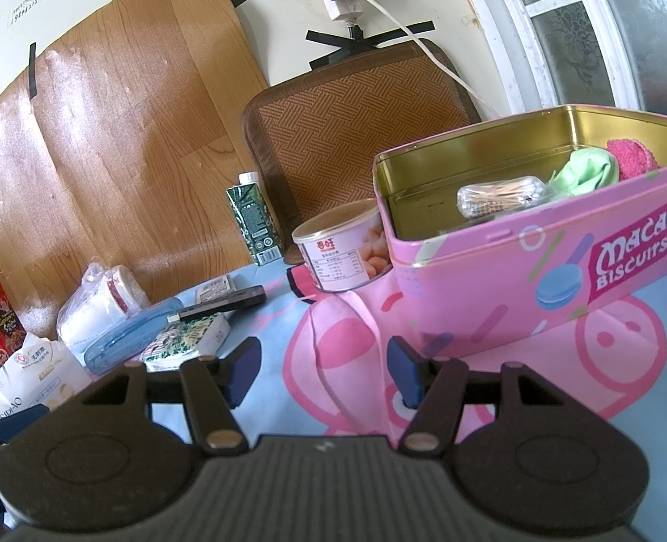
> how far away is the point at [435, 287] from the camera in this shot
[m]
0.144 meters.
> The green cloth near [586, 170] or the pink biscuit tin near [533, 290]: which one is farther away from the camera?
The green cloth.
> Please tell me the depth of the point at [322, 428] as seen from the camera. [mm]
150 millimeters.
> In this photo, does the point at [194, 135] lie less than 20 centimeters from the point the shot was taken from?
Nope.
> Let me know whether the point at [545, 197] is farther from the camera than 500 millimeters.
Nope.
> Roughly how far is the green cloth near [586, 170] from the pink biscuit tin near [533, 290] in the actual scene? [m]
0.115 meters.
